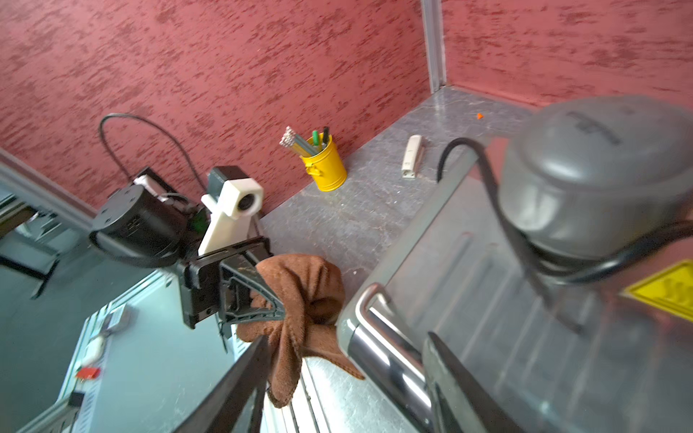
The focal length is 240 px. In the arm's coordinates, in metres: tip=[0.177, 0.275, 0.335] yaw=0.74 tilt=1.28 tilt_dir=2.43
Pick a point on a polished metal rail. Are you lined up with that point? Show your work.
Polished metal rail: at (386, 338)
Going straight down, the gripper lands at: (375, 381)
Offset right in the picture ~ 0.011 m
Offset up in the picture ~ 0.015 m
Picture right, in the arm's axes = (cos(yaw), sin(yaw)) = (cos(0.74), sin(0.74)) = (0.738, 0.674)
Picture up, in the arm's axes = (-sin(yaw), cos(yaw)) = (-0.674, 0.738)
Move = offset right * picture right + offset up * picture up = 0.011 * (0.738, 0.674) + 0.015 * (-0.674, 0.738) = (-0.002, 0.018) m
New position = tip + move = (0.177, 0.275) + (-0.002, 0.018) = (0.175, 0.293) m
Length of the move = sqrt((-0.002)**2 + 0.018**2) = 0.018 m
Lined up (within 0.02 m)? 0.018 < 0.02, so yes
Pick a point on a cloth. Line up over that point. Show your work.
Cloth: at (300, 300)
Going straight down, the gripper lands at: (375, 381)
Offset right in the picture ~ -0.069 m
Offset up in the picture ~ 0.067 m
Picture right, in the arm's axes = (cos(yaw), sin(yaw)) = (cos(0.74), sin(0.74)) = (0.738, 0.674)
Picture up, in the arm's axes = (-sin(yaw), cos(yaw)) = (-0.674, 0.738)
Move = offset right * picture right + offset up * picture up = -0.069 * (0.738, 0.674) + 0.067 * (-0.674, 0.738) = (-0.096, 0.003) m
New position = tip + move = (0.177, 0.275) + (-0.096, 0.003) = (0.081, 0.278) m
Length of the move = sqrt((-0.096)**2 + 0.003**2) = 0.096 m
Lined up before the move (within 0.02 m)? 0.096 >= 0.02, so no
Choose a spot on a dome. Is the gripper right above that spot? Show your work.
Dome: at (600, 176)
Going straight down, the gripper lands at: (375, 381)
Offset right in the picture ~ 0.117 m
Offset up in the picture ~ 0.053 m
Picture right, in the arm's axes = (cos(yaw), sin(yaw)) = (cos(0.74), sin(0.74)) = (0.738, 0.674)
Picture up, in the arm's axes = (-sin(yaw), cos(yaw)) = (-0.674, 0.738)
Move = offset right * picture right + offset up * picture up = 0.117 * (0.738, 0.674) + 0.053 * (-0.674, 0.738) = (0.051, 0.118) m
New position = tip + move = (0.177, 0.275) + (0.051, 0.118) = (0.228, 0.393) m
Length of the move = sqrt(0.051**2 + 0.118**2) = 0.129 m
Lined up (within 0.02 m)? 0.129 >= 0.02, so no
